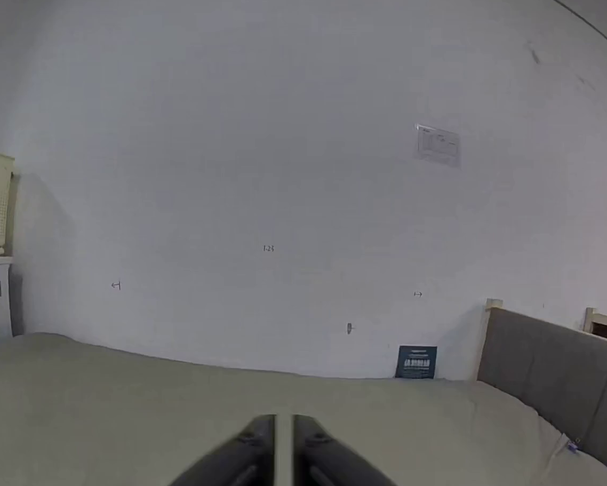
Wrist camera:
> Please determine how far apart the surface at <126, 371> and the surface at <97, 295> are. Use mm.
433 mm
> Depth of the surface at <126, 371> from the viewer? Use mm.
864 mm
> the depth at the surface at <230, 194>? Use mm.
1158 mm
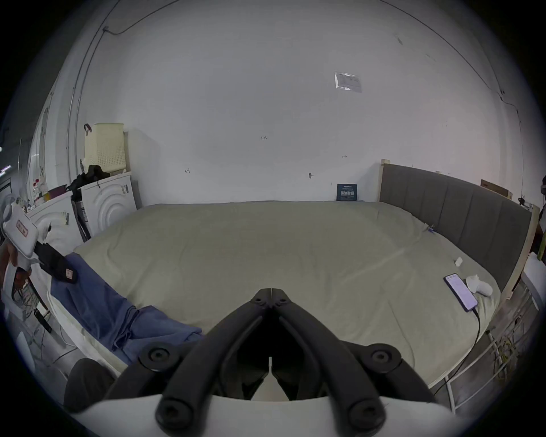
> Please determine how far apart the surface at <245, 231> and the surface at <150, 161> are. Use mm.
1246 mm
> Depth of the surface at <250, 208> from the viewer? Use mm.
1046 mm
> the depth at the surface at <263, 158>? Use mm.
1145 mm
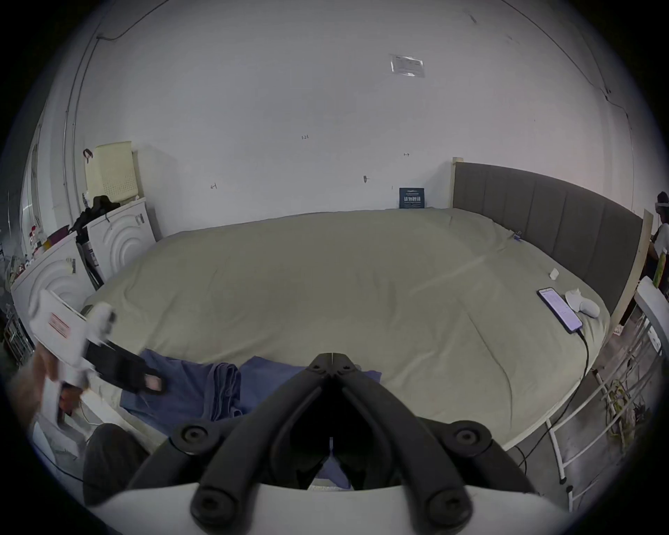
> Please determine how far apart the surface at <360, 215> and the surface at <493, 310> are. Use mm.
829 mm
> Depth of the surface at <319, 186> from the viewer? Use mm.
1146 mm
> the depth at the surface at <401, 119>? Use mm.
951 mm
